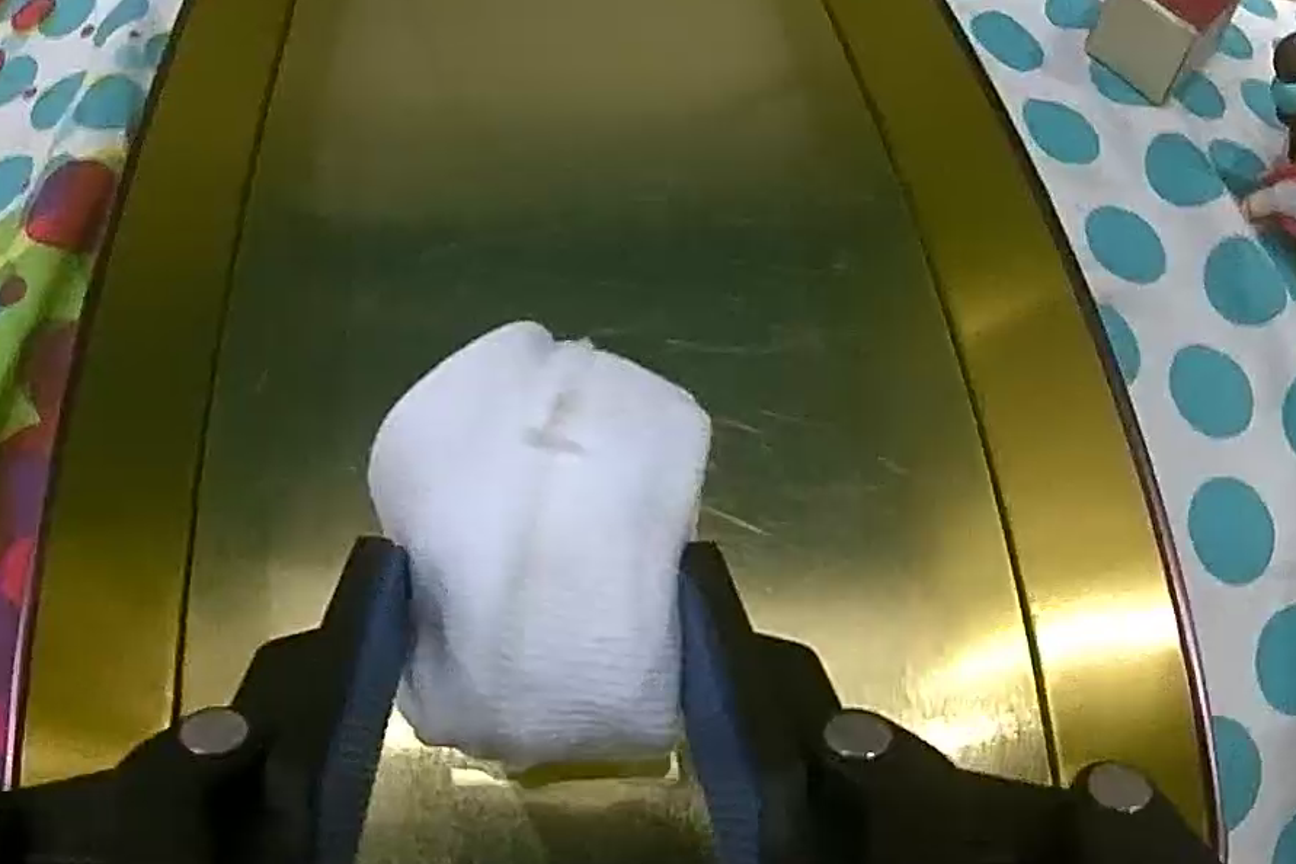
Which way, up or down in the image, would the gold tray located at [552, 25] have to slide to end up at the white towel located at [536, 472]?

down

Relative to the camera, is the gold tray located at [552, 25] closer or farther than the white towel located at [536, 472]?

farther

